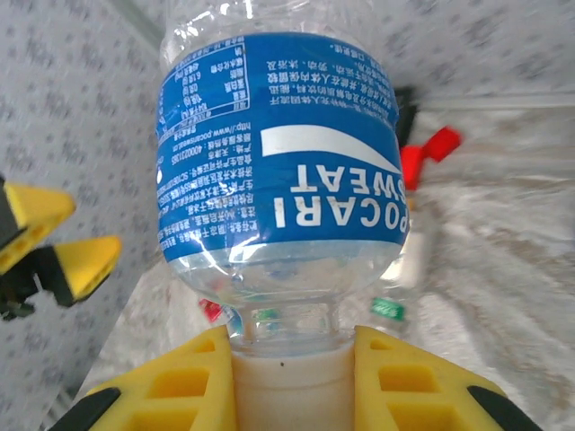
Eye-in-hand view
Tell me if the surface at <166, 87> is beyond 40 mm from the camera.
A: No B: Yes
B

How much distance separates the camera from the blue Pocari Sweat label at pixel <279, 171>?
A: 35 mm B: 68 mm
B

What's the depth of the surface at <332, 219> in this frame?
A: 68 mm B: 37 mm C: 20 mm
A

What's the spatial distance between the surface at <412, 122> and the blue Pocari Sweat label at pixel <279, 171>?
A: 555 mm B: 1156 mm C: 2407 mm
A

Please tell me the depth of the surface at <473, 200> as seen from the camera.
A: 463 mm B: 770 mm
A

